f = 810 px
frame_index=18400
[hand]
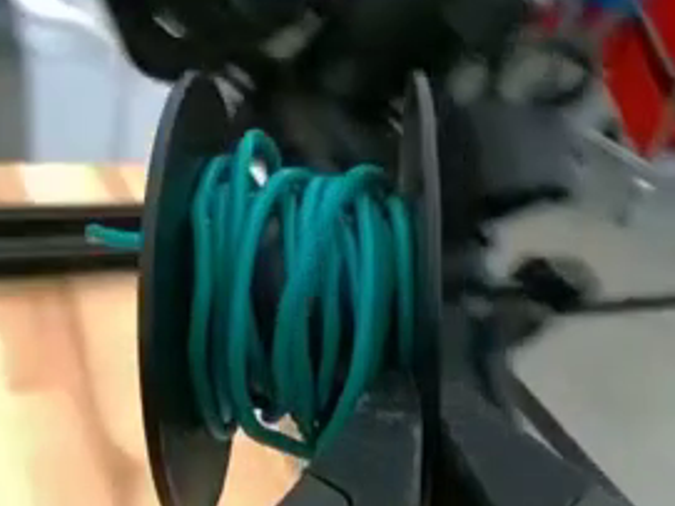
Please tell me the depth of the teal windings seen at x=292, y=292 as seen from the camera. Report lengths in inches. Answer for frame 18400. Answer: 4.4 in
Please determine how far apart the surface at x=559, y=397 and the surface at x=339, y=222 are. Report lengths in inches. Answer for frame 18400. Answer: 74.4 in
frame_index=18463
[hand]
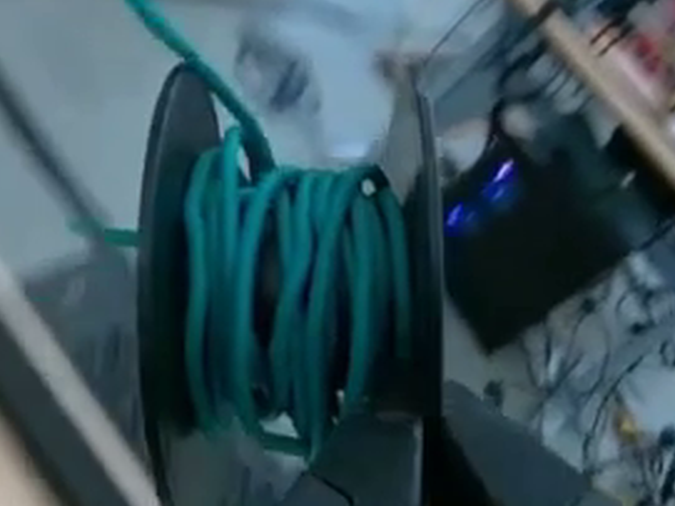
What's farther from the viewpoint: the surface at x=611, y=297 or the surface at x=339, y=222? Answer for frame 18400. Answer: the surface at x=611, y=297
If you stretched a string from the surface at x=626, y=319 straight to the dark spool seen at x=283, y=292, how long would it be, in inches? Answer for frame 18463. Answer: 99.5 in
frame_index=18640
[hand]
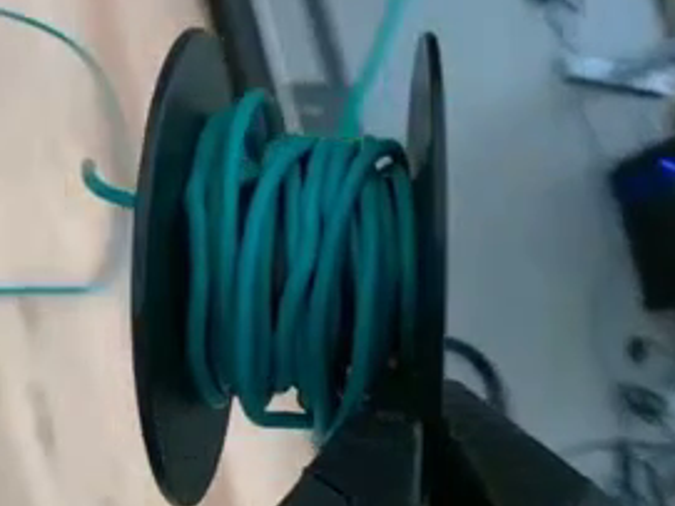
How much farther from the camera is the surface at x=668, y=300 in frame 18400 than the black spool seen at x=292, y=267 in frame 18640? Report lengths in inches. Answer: 91.4 in
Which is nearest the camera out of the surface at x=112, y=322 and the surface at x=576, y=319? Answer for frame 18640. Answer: the surface at x=112, y=322
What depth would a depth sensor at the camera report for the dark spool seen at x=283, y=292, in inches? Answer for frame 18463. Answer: 4.5 in
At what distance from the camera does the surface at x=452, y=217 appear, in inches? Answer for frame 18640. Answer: 71.3 in
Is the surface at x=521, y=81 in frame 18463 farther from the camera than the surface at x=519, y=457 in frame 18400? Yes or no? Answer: yes
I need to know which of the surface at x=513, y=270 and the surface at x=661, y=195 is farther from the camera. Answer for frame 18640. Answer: the surface at x=661, y=195
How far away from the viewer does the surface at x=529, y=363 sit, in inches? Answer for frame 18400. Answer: 78.8 in
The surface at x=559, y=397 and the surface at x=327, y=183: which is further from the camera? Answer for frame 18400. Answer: the surface at x=559, y=397
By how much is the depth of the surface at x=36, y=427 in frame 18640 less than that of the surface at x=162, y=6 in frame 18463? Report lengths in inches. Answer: 80.6 in
